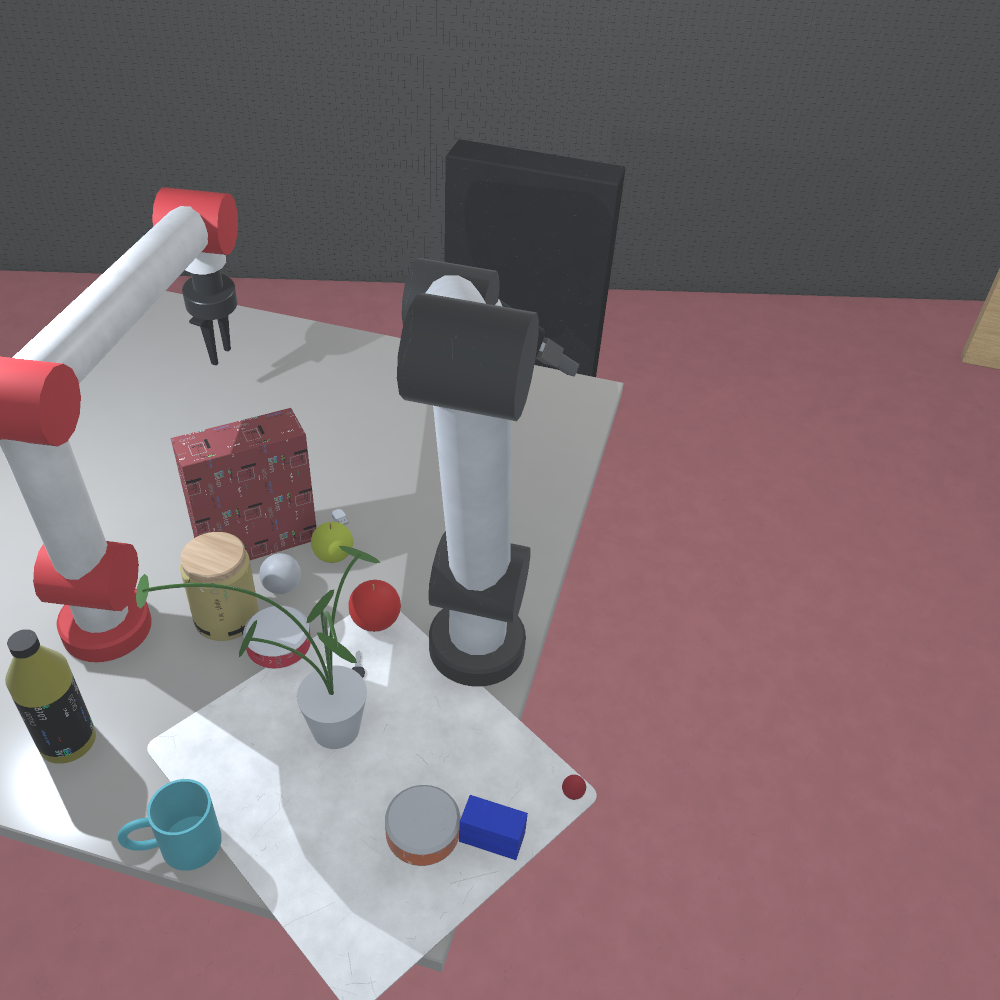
Operator: I want to know how far the mug at pixel (178, 816) is from the camera. No need to be exact. Answer in a sentence.
Robot: The scene depth at the mug at pixel (178, 816) is 1.1m.
Operator: I want to know how far the can at pixel (422, 825) is from the camera. No need to be exact. Answer in a sentence.
Robot: The scene depth at the can at pixel (422, 825) is 1.1m.
Operator: I want to know how far point (769, 936) is from the camera. No need to be exact. Answer in a sentence.
Robot: The scene depth at point (769, 936) is 1.9m.
Operator: I want to know how far the ball at pixel (574, 787) is from the camera. No need to be exact. Answer in a sentence.
Robot: The scene depth at the ball at pixel (574, 787) is 1.2m.
Operator: I want to know how far the block at pixel (492, 827) is from the camera. No need to be exact. Answer in a sentence.
Robot: The scene depth at the block at pixel (492, 827) is 1.1m.
Operator: I want to know how far point (479, 271) is from the camera. No need to be exact. Answer in a sentence.
Robot: The scene depth at point (479, 271) is 1.3m.
